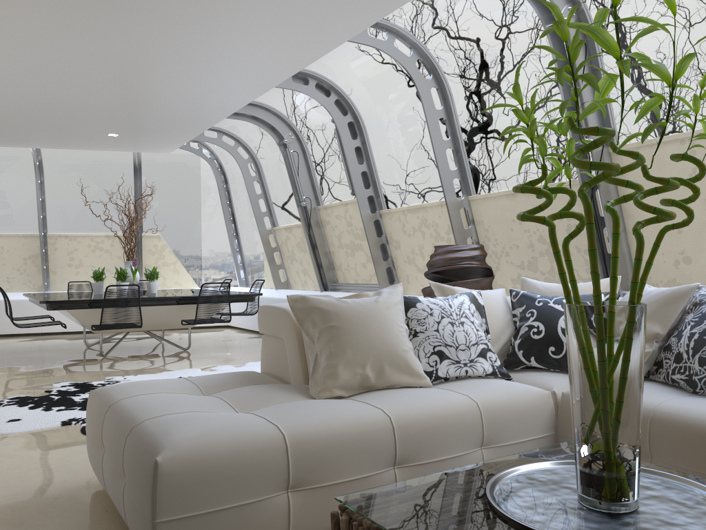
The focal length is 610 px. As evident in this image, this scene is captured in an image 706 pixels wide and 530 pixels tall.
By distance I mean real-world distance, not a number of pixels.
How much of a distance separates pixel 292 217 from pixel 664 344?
22.9ft

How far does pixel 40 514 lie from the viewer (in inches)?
104

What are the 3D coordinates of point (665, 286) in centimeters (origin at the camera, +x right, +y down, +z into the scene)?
(232, 16, 453)

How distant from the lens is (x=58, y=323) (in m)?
7.07

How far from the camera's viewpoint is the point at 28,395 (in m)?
5.25

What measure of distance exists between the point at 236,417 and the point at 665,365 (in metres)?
1.96

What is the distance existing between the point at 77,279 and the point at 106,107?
4.90 meters

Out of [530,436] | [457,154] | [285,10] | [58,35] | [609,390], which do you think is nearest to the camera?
[609,390]

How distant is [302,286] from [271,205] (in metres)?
1.40

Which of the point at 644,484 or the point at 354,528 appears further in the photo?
the point at 644,484

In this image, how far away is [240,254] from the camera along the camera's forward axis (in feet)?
38.0

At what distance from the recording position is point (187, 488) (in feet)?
6.39

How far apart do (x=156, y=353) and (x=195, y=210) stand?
3.98 meters

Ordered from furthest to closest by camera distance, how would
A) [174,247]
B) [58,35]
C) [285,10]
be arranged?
1. [174,247]
2. [58,35]
3. [285,10]

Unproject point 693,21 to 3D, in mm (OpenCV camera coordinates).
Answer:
(2171, -1551, 3902)

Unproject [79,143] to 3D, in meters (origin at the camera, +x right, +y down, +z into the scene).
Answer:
(-3.94, -1.74, 8.80)

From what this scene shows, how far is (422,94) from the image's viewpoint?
18.9 ft

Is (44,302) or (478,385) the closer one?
(478,385)

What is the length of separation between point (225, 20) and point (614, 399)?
4046 millimetres

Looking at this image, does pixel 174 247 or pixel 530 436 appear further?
pixel 174 247

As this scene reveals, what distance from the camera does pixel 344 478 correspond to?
224 centimetres

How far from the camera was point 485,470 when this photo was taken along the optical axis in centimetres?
185

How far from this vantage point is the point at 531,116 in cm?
178
